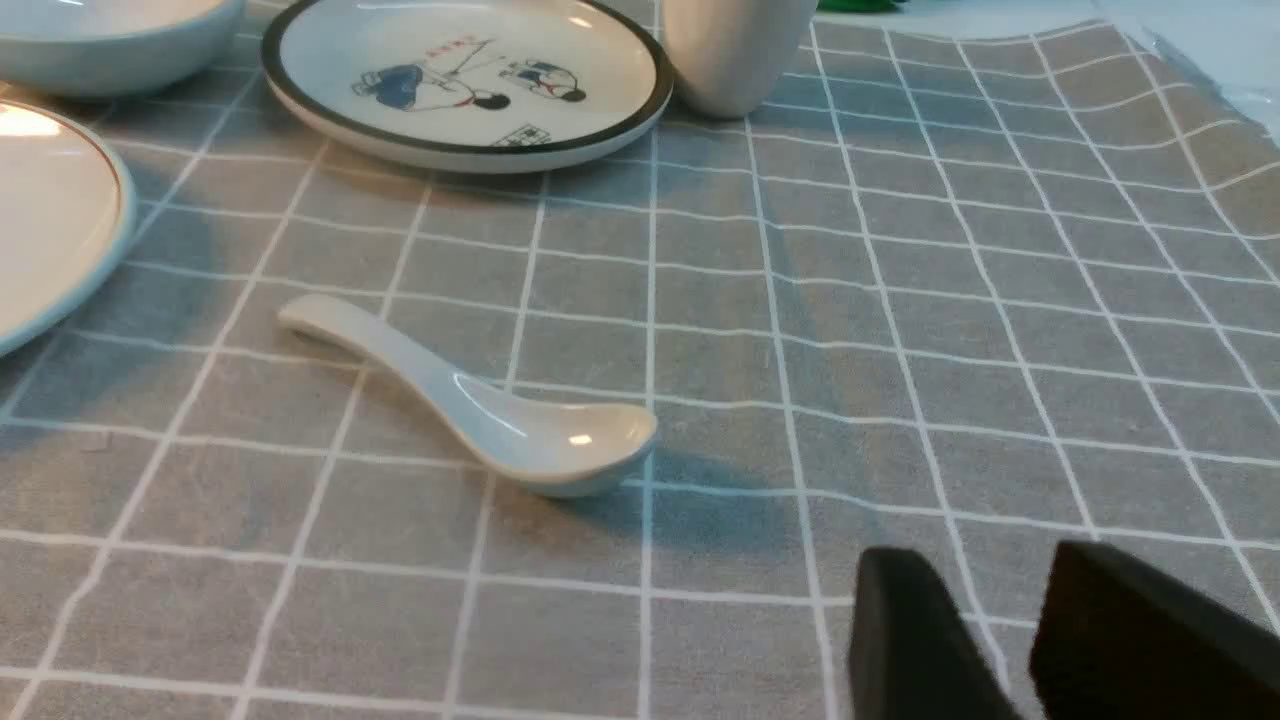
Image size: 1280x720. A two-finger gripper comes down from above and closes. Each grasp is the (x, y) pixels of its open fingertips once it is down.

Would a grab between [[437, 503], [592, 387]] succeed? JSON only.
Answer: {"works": true}

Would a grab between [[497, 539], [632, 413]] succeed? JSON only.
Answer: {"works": true}

